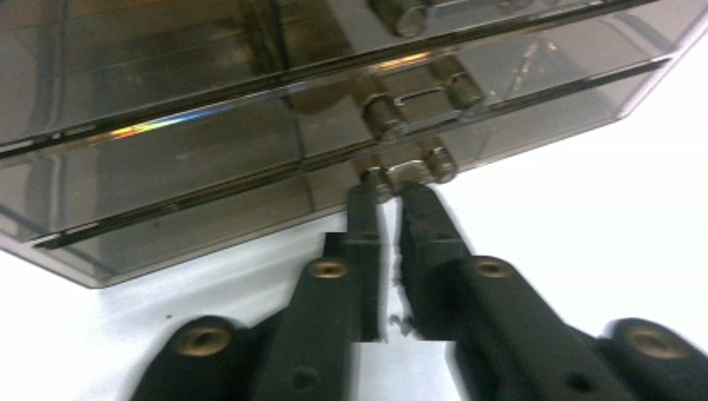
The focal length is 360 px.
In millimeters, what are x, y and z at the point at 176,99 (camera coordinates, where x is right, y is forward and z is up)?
(-38, 77, 22)

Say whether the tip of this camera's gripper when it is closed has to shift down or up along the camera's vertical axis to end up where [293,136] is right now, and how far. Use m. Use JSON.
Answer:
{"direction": "up", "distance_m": 0.025}

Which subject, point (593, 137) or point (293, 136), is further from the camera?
point (593, 137)

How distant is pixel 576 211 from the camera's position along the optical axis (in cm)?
14.6

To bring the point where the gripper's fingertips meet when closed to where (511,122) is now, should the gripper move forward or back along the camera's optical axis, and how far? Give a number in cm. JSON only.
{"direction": "forward", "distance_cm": 2.2}

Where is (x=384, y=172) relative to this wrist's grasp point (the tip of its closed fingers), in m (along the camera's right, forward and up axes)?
(0.000, 0.001, 0.016)

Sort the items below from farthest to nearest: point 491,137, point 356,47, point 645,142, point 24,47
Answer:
point 645,142
point 491,137
point 356,47
point 24,47

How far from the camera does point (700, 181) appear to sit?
154 mm

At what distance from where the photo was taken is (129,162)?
0.087m

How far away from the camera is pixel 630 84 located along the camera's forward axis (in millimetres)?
145

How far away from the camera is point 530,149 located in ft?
0.526

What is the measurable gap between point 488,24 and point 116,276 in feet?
0.463

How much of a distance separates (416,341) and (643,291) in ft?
0.282

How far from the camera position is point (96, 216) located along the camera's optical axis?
9.8 centimetres

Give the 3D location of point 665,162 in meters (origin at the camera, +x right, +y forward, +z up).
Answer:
(0.137, 0.158, 0.017)

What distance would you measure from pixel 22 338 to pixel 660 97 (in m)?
0.285

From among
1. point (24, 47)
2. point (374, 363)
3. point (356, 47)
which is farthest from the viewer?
point (374, 363)

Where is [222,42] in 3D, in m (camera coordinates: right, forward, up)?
(-0.026, 0.071, 0.031)

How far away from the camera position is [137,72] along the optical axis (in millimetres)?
70

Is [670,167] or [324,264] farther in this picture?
[670,167]

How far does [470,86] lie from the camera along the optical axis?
0.100 m

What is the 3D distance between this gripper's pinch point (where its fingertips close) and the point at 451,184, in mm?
51

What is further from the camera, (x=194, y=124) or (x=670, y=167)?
(x=670, y=167)

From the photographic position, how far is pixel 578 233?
142 millimetres

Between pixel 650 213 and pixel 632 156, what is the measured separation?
0.029 metres

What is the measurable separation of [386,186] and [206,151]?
5.3 centimetres
